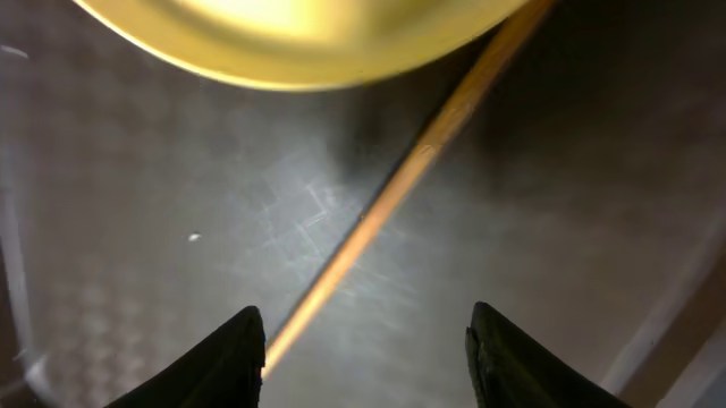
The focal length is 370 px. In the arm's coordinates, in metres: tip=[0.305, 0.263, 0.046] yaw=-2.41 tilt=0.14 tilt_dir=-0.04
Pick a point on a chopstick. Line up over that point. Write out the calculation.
Chopstick: pixel (385, 210)
Spot straight below the gripper: (373, 247)
Offset right in the picture: about 0.005 m
Offset up in the picture: about 0.016 m
Picture right, in the arm's axes = (cos(yaw), sin(yaw)) = (cos(-2.41), sin(-2.41)) = (-0.744, -0.668)
Picture up, in the arm's axes = (-sin(yaw), cos(yaw)) = (0.668, -0.744)
Move = offset right * picture right + offset up * picture up = 0.005 * (-0.744, -0.668) + 0.016 * (0.668, -0.744) = (0.007, -0.015) m
Target = tip + move = (0.305, 0.263) + (0.007, -0.015) = (0.312, 0.248) m
Distance to move = sqrt(0.007^2 + (-0.015)^2) = 0.017 m
Already lined up (within 0.02 m)? 0.017 < 0.02, so yes
